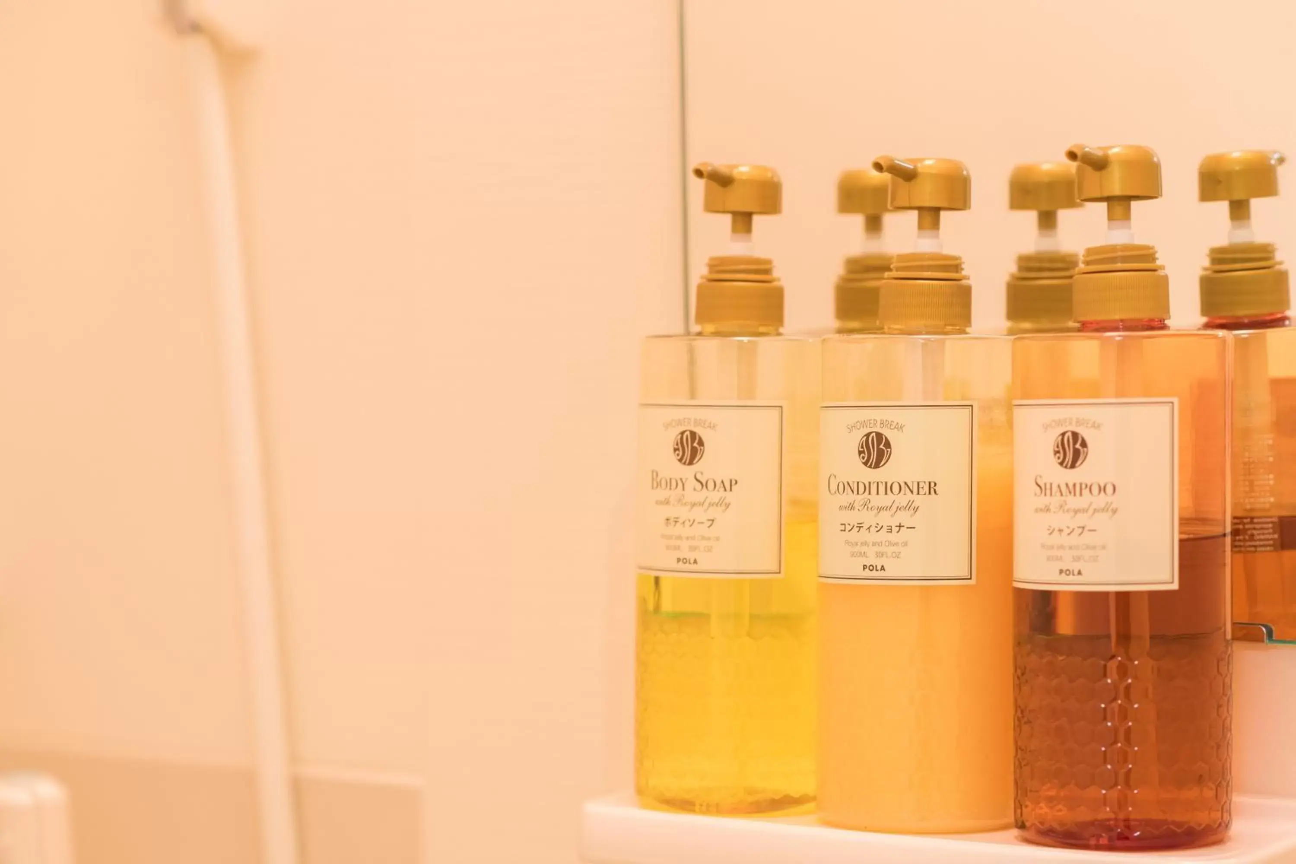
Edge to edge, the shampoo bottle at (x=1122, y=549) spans 0.07 m.
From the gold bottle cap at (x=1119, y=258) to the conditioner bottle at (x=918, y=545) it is 0.11 m.
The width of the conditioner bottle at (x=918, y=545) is 0.06 m.
